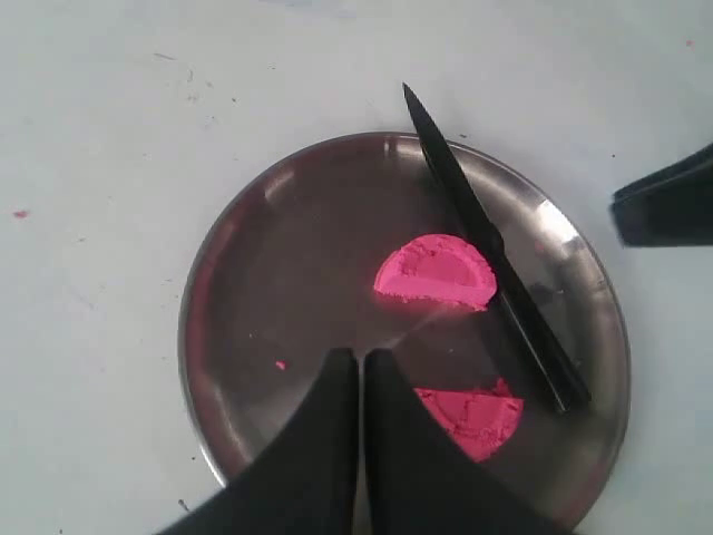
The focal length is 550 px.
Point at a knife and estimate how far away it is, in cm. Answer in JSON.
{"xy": [568, 390], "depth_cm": 32.2}
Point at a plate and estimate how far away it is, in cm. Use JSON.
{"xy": [279, 294], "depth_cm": 32.8}
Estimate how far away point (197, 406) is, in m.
0.288
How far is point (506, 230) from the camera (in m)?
0.371
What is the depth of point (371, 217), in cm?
36.1
